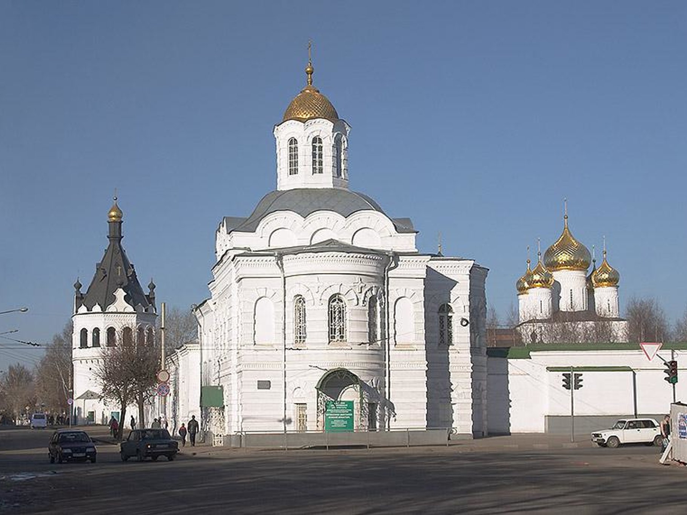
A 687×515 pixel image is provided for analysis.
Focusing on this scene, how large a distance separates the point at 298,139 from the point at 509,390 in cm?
1687

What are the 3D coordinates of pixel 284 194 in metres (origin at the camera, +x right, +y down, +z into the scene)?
(-2.93, -3.13, 56.77)

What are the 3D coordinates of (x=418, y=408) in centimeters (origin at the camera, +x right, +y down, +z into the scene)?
(343, 694, 5242)

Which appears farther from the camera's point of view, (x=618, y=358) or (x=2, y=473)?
(x=618, y=358)

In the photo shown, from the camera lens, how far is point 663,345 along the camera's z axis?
190 ft

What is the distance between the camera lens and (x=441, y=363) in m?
55.6

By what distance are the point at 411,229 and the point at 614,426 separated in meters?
13.6

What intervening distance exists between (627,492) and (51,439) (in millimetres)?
27002

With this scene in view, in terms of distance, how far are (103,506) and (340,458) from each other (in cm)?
1825

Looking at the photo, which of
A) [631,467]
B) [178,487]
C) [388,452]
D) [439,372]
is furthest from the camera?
[439,372]

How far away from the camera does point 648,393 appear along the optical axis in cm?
5802

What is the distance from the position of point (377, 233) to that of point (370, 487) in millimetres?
29975

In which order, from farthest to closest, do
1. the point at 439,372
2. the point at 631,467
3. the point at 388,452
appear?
the point at 439,372, the point at 388,452, the point at 631,467

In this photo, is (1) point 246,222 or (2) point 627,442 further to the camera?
(1) point 246,222

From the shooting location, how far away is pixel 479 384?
2264 inches

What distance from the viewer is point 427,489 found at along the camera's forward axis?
24.4 metres

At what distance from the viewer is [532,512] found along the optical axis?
19439 mm

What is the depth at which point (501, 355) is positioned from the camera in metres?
59.1

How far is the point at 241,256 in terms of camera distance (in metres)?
52.0

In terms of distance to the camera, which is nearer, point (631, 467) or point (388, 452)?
point (631, 467)

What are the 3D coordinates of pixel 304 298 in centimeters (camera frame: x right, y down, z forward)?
(-173, 183, 5118)

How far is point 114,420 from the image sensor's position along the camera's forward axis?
74.8 metres

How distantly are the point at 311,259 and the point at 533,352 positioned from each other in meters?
14.7
